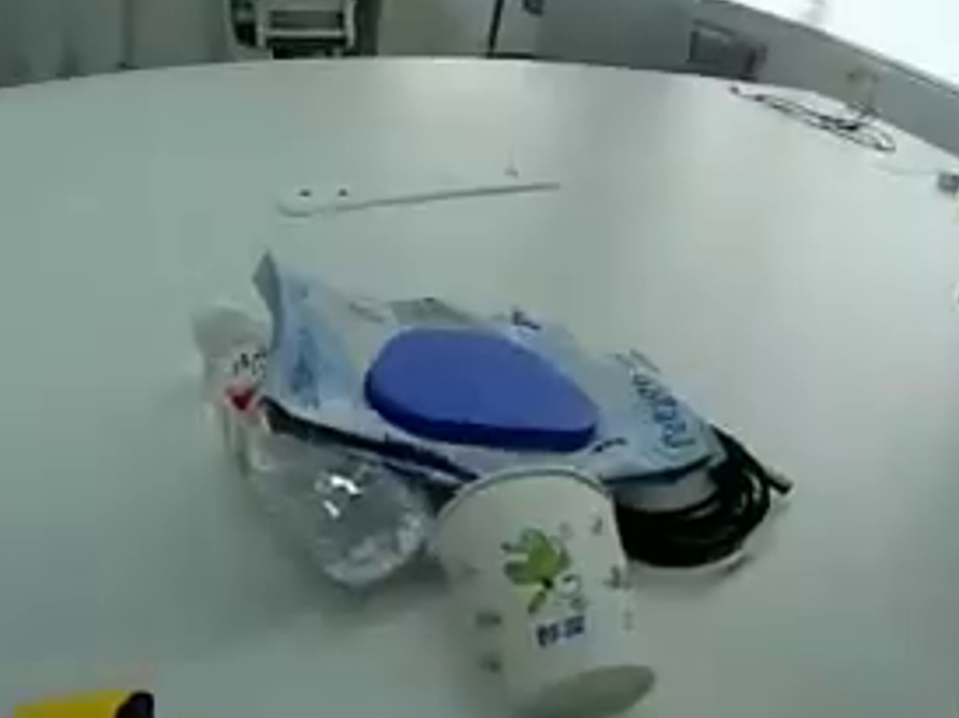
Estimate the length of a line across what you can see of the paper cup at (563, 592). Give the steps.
Actual span ≈ 6.2 cm
Endpoints: (458, 621), (627, 575)
Span in pixels = √((627 - 458)² + (621 - 575)²) = 175 px
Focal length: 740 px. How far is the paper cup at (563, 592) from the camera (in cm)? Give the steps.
Depth = focal length × actual span / span in pixels = 740 × 6.2 / 175 = 26.2 cm
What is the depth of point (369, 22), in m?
3.168
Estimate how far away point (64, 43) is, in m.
0.861
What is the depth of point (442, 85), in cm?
105.0
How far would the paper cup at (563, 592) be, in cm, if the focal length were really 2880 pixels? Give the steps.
Depth = focal length × actual span / span in pixels = 2880 × 6.2 / 175 = 102.0 cm
